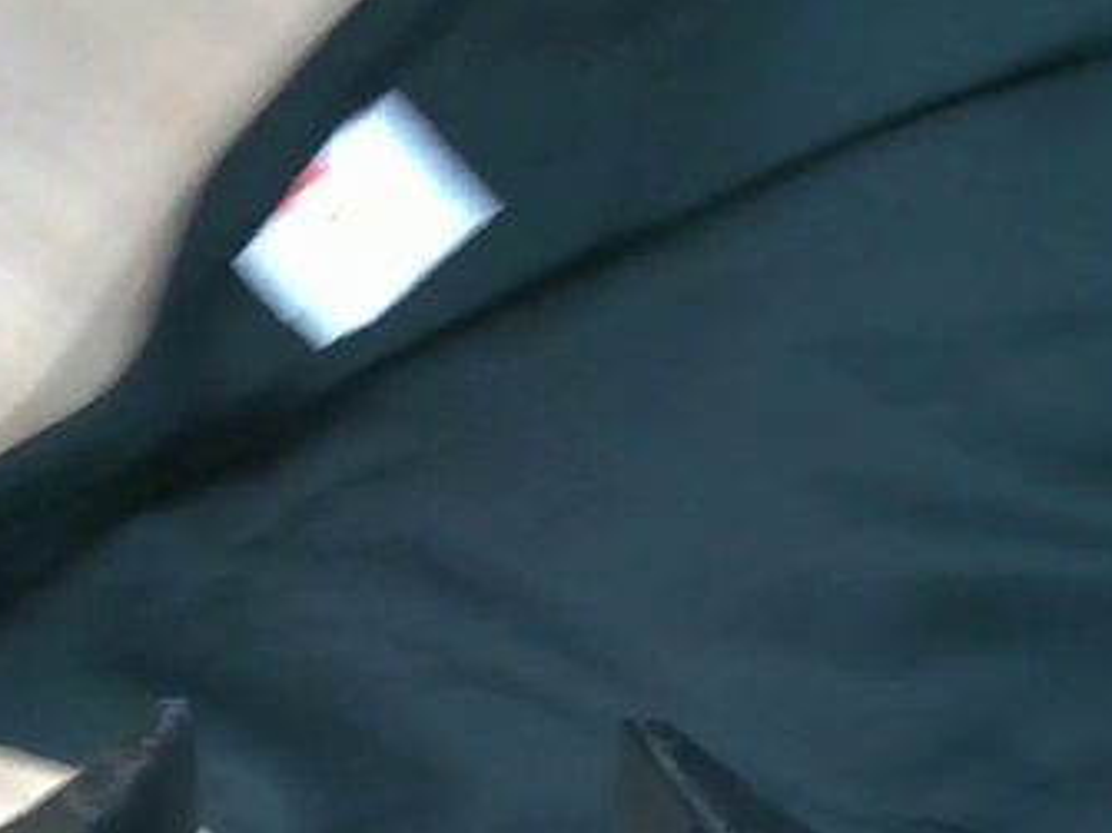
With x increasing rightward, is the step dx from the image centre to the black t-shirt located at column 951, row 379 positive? Yes
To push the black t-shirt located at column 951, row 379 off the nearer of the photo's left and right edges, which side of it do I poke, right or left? Left
